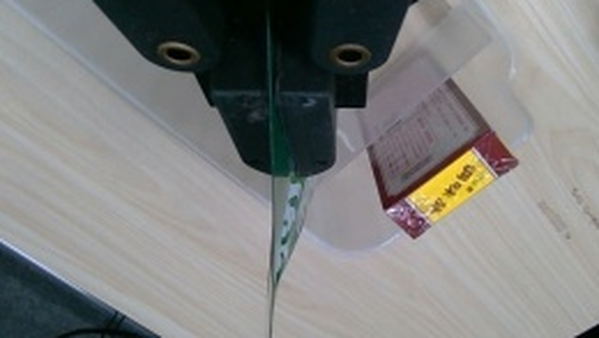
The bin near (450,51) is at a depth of 27.0 centimeters.
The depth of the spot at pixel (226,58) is 7.8 centimeters.
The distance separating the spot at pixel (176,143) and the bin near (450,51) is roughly 18.7 centimeters.
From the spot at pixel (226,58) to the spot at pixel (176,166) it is 28.5 centimeters.
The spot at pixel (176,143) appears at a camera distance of 34.4 centimeters.
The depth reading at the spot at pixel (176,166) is 35.3 centimeters.
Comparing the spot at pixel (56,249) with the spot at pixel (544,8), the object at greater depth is the spot at pixel (56,249).
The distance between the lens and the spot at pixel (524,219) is 38.2 centimeters.
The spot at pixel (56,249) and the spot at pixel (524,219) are 35.8 centimeters apart.
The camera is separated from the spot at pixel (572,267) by 41.0 centimeters.
